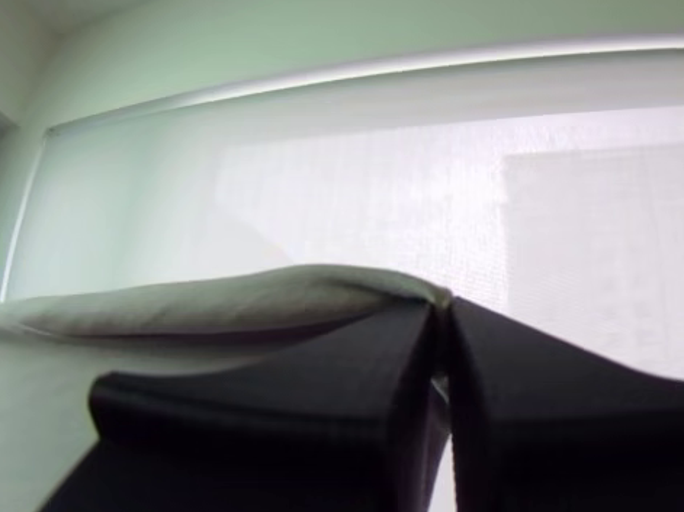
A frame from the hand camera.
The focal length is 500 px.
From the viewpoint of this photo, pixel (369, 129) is 78.9 cm away.
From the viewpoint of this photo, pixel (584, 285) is 61.6 cm away.
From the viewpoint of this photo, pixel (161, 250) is 87.2 cm away.
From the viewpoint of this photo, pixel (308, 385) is 5.6 cm away.
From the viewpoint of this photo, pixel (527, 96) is 70.9 cm away.
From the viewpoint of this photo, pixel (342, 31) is 84.5 cm away.
